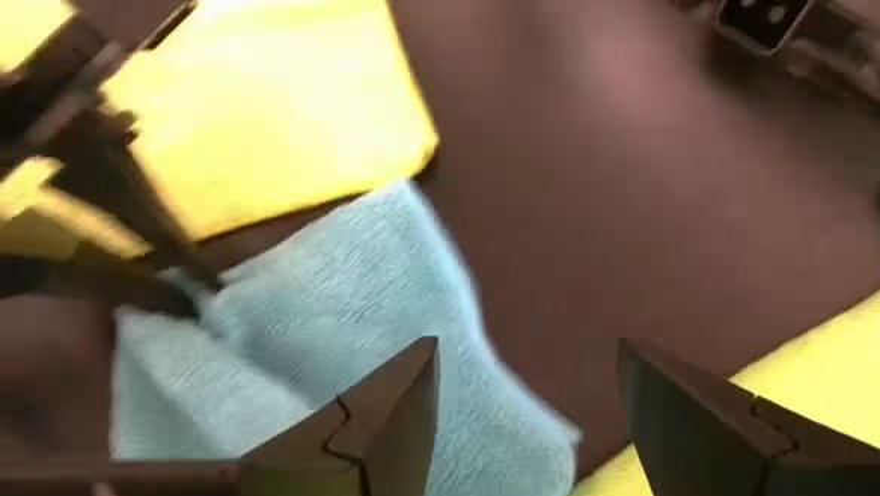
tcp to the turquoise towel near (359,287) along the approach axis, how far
9.5 centimeters

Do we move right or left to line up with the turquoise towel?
left

